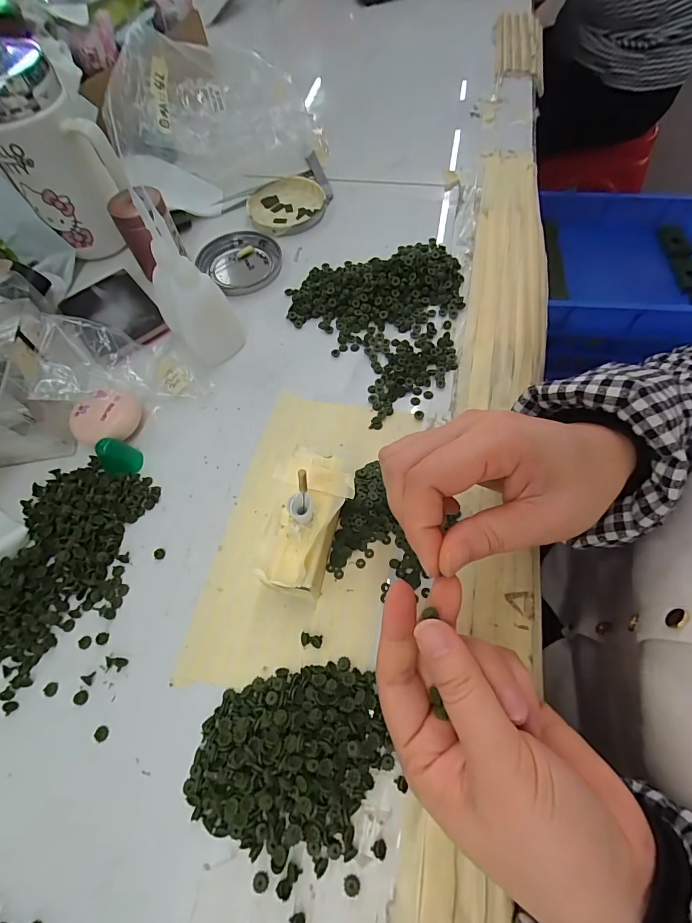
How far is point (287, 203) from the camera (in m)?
0.41
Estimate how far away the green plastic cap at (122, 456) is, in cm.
28.3
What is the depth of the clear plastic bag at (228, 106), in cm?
42.9
